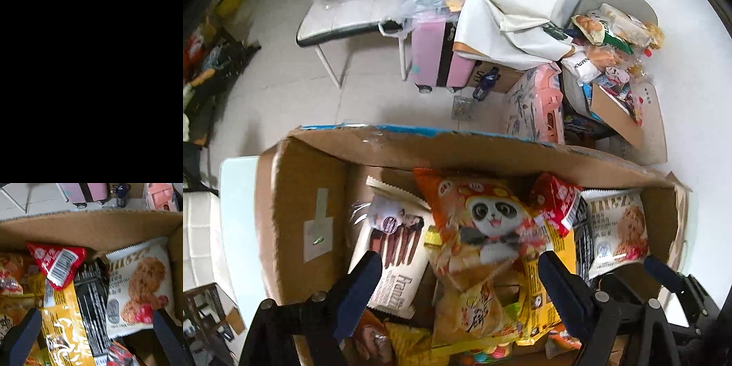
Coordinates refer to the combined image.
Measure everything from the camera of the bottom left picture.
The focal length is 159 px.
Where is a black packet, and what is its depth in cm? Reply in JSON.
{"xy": [95, 306], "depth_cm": 15.9}
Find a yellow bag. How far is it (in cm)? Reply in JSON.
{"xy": [67, 329], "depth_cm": 15.9}
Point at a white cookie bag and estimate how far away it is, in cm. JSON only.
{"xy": [139, 288], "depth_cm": 13.2}
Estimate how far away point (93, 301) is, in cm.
16.0
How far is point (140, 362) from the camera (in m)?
0.12
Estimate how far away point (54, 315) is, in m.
0.16
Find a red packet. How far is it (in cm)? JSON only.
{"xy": [59, 262], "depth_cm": 15.7}
